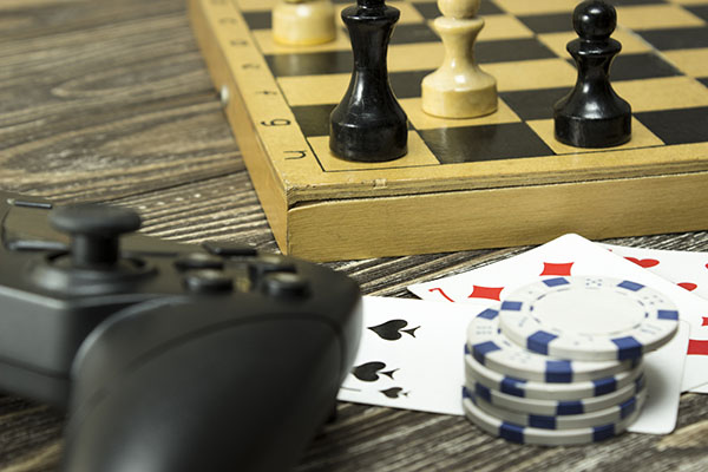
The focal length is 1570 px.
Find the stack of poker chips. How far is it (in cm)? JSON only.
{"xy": [564, 359], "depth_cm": 33.1}
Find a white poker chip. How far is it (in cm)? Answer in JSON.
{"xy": [589, 319], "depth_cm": 33.9}
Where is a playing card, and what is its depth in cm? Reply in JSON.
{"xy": [437, 362], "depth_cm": 37.4}
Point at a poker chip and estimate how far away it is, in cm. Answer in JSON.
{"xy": [541, 433], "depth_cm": 33.6}
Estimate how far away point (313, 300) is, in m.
0.319
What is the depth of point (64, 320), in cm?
31.1
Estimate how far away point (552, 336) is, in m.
0.333
